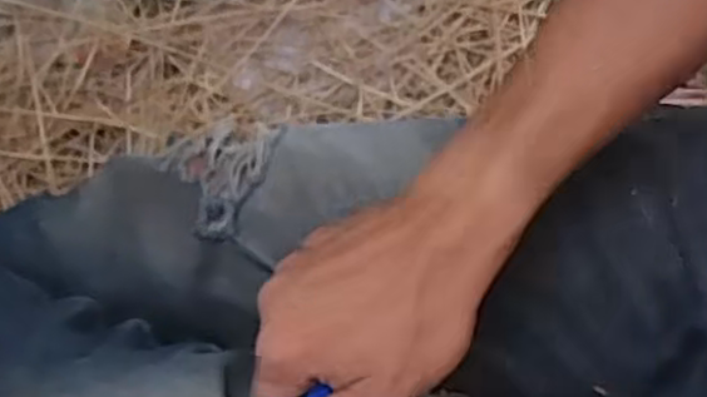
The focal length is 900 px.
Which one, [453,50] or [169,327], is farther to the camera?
[453,50]

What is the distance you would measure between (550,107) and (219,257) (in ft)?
0.826

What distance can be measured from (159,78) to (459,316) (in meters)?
0.522

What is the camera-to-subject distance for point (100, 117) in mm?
778

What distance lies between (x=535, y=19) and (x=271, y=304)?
0.502m

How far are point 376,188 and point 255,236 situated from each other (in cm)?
7.7

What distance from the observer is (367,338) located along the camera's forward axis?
0.387 metres

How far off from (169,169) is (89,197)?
7.0 centimetres

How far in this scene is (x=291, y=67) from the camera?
0.839 metres

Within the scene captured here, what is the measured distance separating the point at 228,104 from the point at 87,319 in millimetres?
323

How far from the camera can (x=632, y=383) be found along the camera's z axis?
1.521 ft

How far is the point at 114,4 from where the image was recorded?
0.878m

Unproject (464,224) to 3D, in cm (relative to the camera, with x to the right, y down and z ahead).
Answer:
(4.8, 1.1, 38.3)

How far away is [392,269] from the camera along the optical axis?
39.1cm

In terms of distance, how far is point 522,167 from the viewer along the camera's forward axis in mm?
379

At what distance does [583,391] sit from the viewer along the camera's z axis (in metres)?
0.489

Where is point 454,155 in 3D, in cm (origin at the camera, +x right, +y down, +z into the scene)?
(4.6, -1.9, 39.9)

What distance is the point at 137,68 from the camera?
0.832m

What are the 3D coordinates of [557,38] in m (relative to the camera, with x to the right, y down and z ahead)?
(0.089, -0.070, 0.382)
